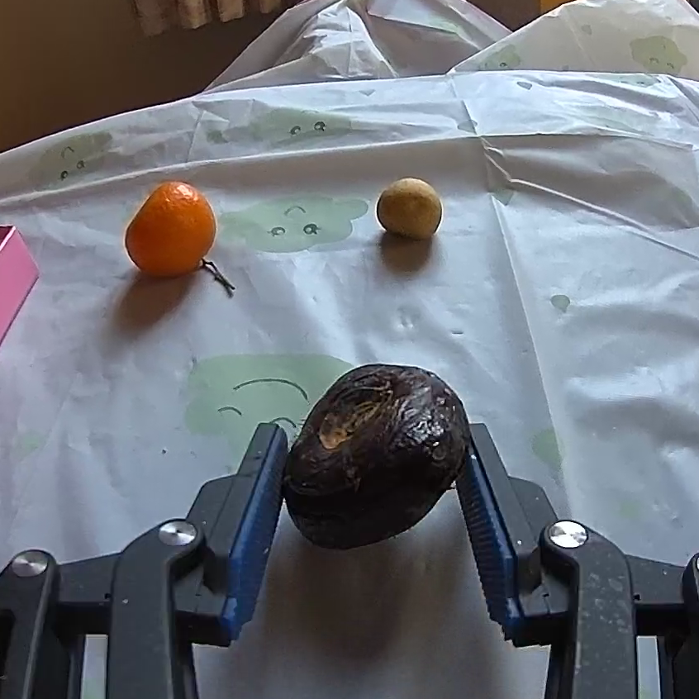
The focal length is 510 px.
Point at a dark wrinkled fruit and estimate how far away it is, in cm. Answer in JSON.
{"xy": [374, 458], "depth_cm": 9.7}
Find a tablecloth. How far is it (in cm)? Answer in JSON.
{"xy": [663, 322], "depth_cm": 16.2}
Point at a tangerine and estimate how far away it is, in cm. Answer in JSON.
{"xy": [169, 229], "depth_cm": 19.0}
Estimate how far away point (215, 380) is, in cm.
16.4
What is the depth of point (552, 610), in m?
0.063
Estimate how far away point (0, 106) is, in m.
1.057
